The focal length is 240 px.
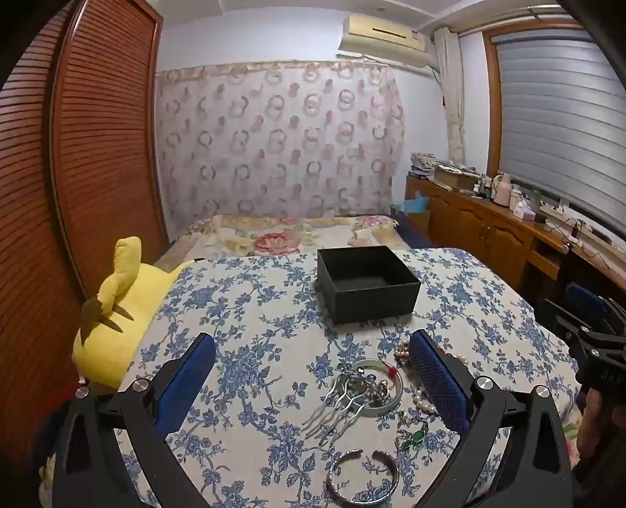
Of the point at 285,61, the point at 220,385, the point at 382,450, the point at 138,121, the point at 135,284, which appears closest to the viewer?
the point at 382,450

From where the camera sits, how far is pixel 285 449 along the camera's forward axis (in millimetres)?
172

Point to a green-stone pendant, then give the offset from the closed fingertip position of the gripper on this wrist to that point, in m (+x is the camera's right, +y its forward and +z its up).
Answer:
(417,436), offset (0.102, 0.045, -0.132)

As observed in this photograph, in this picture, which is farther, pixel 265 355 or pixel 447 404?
pixel 265 355

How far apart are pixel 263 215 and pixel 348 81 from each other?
5.032ft

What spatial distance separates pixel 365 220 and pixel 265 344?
1.380 m

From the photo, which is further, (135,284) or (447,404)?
(135,284)

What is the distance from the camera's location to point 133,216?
2.849 feet

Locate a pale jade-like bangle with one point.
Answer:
(385, 391)

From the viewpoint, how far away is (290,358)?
274 millimetres

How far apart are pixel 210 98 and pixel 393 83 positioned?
170.1 centimetres

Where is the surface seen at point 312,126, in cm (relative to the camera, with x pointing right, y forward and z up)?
(-0.6, 188.8, 124.3)

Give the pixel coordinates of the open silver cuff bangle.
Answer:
(362,475)

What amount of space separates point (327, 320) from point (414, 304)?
0.133 meters

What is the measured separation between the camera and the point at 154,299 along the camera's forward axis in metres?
0.520

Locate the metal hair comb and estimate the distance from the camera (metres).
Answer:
(337, 406), 0.216 metres

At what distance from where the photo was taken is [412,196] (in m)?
2.191

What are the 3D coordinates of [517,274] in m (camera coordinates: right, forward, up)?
(1.220, 1.045, -0.051)

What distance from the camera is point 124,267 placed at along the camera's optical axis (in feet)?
1.530

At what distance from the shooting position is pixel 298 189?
2144mm

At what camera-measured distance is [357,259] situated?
420 mm
